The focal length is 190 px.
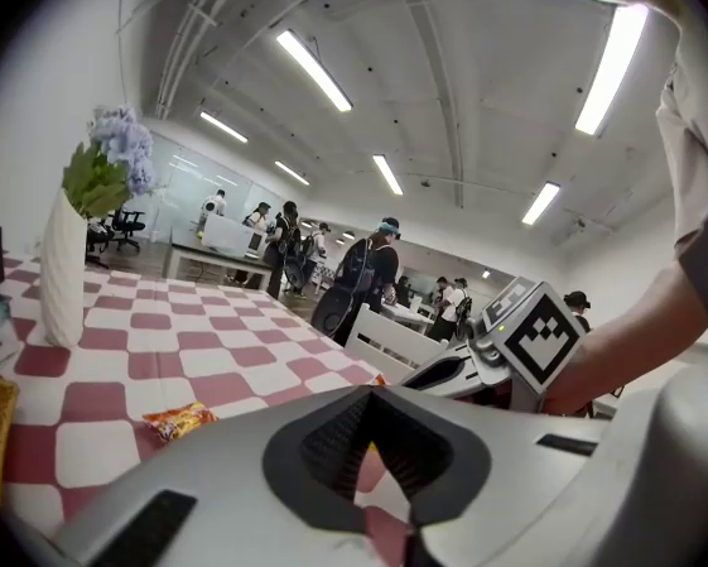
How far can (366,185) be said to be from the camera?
425.0cm

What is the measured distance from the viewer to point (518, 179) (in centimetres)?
218.1

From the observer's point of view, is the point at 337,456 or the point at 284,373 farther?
the point at 284,373

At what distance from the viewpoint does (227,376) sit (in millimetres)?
257

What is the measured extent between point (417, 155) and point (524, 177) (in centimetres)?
174.2

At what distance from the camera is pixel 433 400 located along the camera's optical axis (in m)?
0.076

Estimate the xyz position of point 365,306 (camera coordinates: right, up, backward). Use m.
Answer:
(0.045, -0.091, -0.755)

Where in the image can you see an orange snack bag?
[176,419]

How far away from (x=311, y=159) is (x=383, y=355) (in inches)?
179.06

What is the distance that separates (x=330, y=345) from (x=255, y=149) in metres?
4.923

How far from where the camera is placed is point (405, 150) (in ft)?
9.111

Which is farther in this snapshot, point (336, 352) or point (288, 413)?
point (336, 352)

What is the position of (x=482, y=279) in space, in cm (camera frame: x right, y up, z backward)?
(265.9, 10.0, -349.3)

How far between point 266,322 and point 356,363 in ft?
0.903

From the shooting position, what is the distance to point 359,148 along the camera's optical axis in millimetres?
3105

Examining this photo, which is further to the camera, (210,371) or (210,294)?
(210,294)

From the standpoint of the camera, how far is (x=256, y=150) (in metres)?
3.610

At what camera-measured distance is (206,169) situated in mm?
3057
